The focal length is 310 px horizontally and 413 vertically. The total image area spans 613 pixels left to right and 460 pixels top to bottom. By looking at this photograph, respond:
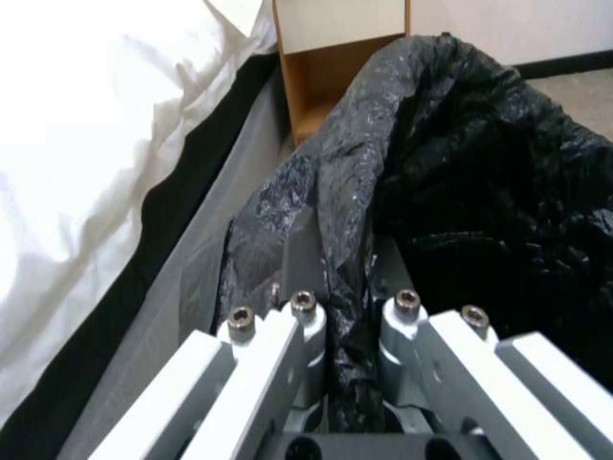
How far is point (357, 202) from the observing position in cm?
10.2

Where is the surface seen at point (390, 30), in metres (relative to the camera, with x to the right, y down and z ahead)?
(0.244, -0.420, 0.889)

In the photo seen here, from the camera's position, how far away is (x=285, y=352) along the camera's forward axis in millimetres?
76

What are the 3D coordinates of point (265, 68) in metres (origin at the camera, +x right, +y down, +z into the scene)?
(-0.136, -0.413, 1.080)

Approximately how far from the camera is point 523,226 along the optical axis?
0.174 meters

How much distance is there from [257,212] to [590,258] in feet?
0.580

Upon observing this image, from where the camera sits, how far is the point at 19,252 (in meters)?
0.283

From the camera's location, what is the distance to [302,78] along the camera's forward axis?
3.777 ft

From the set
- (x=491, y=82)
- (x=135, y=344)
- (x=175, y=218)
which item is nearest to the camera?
(x=491, y=82)

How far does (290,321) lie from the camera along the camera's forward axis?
0.275ft

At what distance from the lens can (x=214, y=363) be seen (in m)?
0.077

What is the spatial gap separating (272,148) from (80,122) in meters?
0.726

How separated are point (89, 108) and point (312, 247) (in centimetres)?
36.1

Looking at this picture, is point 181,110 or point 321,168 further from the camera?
point 181,110

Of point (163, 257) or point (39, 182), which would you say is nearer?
point (39, 182)

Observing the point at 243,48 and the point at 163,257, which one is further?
the point at 243,48

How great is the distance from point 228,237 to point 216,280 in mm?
17

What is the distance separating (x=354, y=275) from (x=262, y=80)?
3.441 ft

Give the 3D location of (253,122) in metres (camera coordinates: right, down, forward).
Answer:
(-0.157, -0.236, 0.939)

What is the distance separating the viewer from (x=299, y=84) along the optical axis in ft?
3.704

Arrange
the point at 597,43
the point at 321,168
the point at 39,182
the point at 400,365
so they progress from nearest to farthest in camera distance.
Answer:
the point at 400,365, the point at 321,168, the point at 39,182, the point at 597,43

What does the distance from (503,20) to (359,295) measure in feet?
4.401

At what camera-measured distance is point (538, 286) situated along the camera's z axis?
180mm
